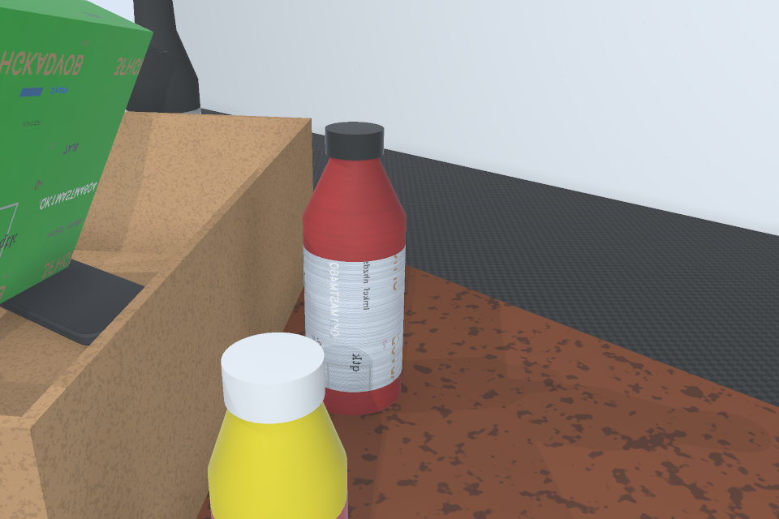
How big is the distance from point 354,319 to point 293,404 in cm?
17.5

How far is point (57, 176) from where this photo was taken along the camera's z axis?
0.464m

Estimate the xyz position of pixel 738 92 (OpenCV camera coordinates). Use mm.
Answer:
(1469, -703, 3066)

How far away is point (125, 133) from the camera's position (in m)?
0.568

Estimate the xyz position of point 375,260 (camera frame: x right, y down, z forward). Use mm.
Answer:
(-7, 1, 370)

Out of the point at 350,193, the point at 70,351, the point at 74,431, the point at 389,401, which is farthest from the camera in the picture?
the point at 70,351

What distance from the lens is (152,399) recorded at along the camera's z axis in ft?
0.881

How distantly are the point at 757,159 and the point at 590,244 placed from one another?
83.2cm

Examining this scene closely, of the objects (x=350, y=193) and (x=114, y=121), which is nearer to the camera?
(x=350, y=193)

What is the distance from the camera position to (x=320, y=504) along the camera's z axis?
21.5 cm

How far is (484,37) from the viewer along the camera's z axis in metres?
3.767

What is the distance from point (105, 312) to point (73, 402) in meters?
0.294

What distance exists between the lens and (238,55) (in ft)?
16.531

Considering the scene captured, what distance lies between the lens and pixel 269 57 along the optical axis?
484.2 centimetres

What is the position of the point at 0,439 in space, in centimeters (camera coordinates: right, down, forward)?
(-10.1, 4.7, 19.0)

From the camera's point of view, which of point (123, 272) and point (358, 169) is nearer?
point (358, 169)

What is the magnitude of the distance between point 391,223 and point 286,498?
0.608 ft

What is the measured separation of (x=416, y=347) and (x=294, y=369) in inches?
10.69

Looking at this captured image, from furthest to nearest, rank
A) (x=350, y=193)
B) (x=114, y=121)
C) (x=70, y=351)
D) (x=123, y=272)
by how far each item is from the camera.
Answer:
(x=123, y=272) → (x=114, y=121) → (x=70, y=351) → (x=350, y=193)

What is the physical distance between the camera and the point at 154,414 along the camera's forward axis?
0.272m

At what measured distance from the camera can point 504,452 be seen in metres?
0.374

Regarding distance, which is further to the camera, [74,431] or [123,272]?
[123,272]

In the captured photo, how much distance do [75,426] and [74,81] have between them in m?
0.281
